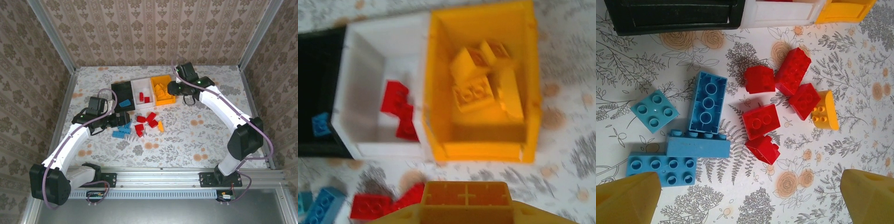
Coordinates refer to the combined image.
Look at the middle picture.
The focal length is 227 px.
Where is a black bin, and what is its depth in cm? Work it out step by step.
Pixel: (298, 64)
Edges: (308, 32), (313, 156)
Size in the image = √((313 − 308)² + (156 − 32)²) = 124 px
Actual size ≈ 18.0 cm
Depth = focal length × actual size / size in the image = 227 × 18.0 / 124 = 33.0 cm
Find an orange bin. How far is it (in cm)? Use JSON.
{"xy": [479, 152], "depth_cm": 26.6}
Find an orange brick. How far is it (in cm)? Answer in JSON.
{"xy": [466, 212], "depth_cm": 7.6}
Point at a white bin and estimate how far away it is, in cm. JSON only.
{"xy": [373, 150], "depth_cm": 30.1}
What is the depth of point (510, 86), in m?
0.28
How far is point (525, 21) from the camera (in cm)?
25.0
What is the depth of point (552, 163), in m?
0.28
